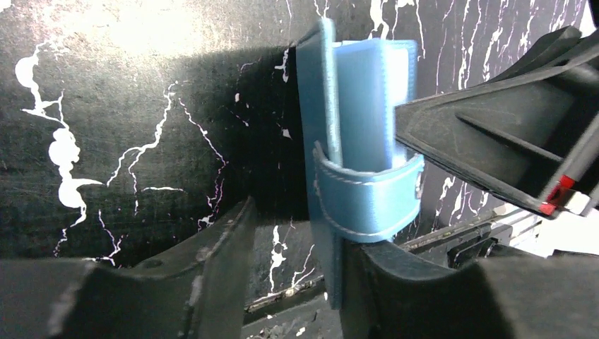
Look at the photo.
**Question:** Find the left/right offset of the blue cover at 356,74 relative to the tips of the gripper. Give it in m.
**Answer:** right 0.024 m

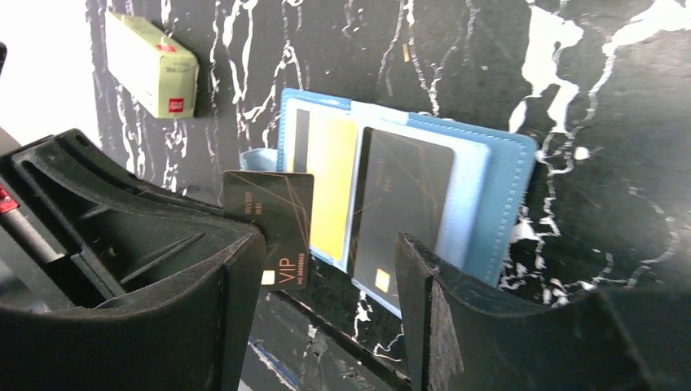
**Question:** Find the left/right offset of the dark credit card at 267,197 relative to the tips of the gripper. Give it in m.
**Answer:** left 0.039 m

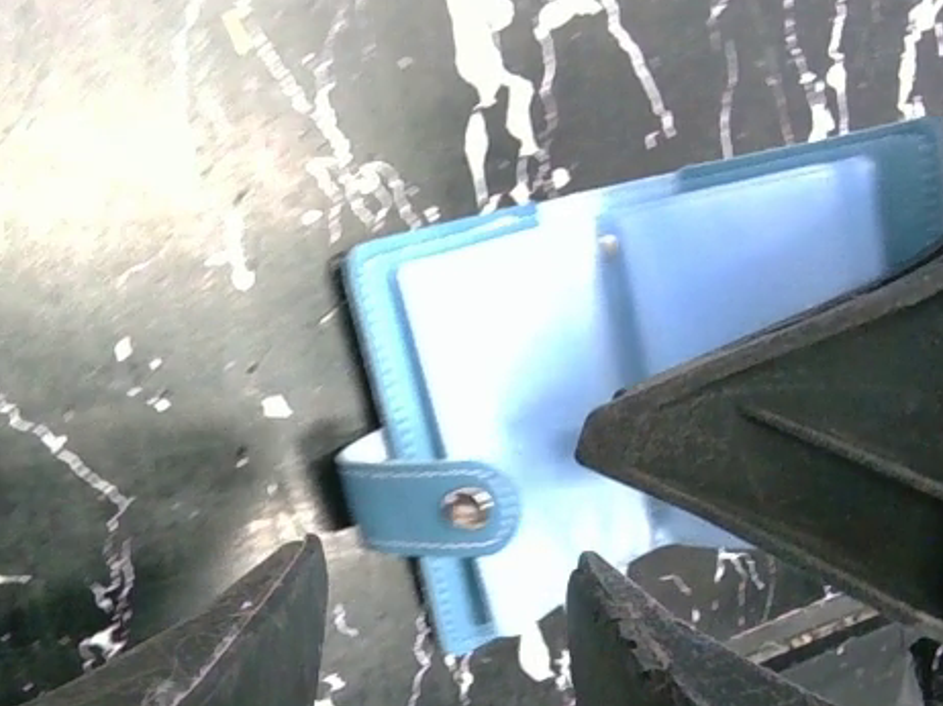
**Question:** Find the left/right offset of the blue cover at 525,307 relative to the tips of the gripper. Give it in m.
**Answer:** right 0.020 m

